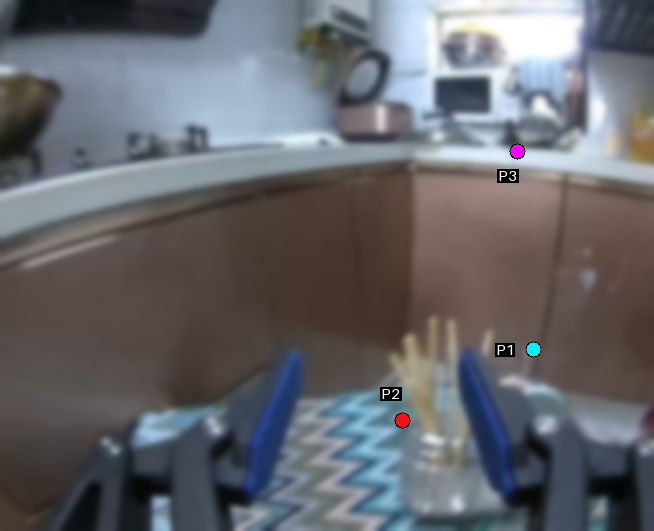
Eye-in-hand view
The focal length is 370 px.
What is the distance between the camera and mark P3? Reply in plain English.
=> Mark P3 has a depth from the camera of 84.3 cm.
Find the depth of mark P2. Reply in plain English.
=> Seen from the camera, mark P2 lies at a depth of 44.2 cm.
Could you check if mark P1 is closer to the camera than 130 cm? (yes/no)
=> yes
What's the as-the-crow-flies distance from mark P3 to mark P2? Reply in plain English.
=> The straight-line distance between mark P3 and mark P2 is 76.1 cm.
